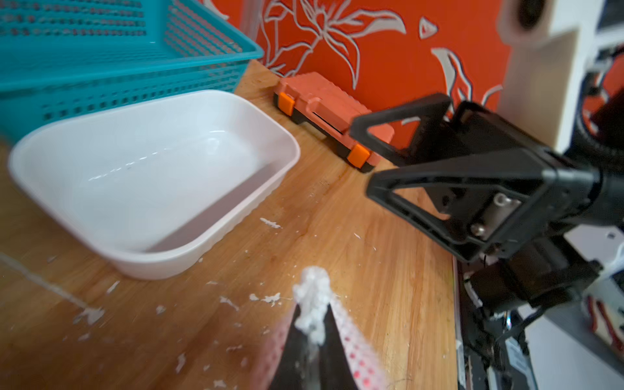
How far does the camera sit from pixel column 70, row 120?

Its depth is about 0.191 m.

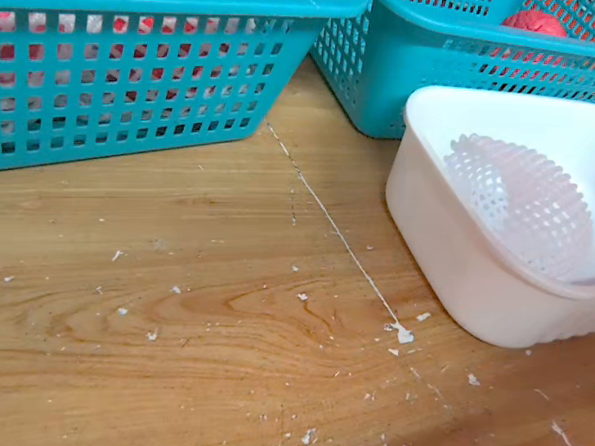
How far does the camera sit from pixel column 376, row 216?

Its depth is about 0.354 m.

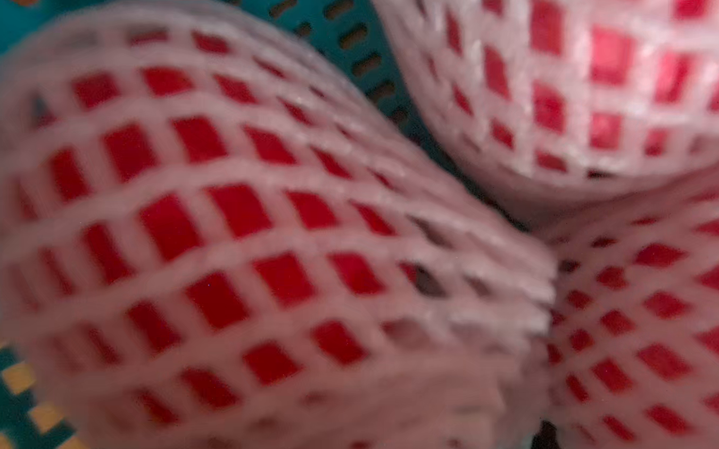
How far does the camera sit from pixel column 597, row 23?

Its depth is about 0.050 m.

